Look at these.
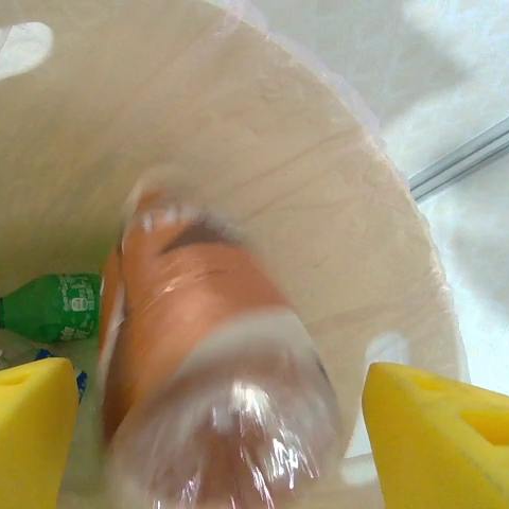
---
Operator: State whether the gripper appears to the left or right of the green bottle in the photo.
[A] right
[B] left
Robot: A
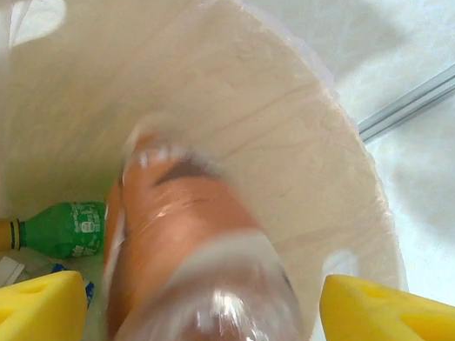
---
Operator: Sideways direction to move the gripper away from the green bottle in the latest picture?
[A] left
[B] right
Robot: B
